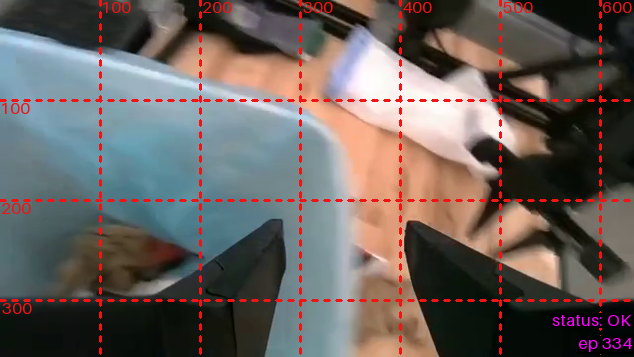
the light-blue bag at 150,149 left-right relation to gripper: Left.
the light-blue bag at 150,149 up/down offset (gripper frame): 0.007 m up.
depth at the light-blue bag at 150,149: 0.199 m.
